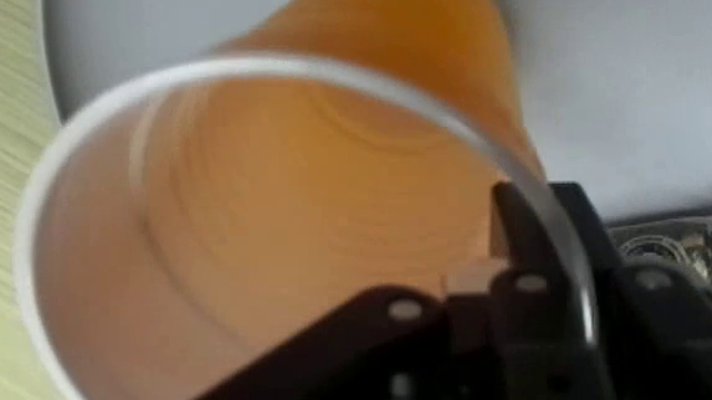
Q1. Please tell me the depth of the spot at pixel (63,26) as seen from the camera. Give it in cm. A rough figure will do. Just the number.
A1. 27

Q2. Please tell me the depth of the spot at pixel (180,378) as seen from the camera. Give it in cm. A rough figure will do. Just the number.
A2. 18

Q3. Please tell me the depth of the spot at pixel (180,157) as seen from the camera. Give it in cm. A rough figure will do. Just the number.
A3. 19

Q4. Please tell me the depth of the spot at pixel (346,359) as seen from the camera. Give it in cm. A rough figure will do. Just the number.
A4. 11

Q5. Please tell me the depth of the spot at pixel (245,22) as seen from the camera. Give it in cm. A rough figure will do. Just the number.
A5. 26

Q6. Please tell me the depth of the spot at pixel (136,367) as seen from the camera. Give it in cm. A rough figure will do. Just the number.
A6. 18

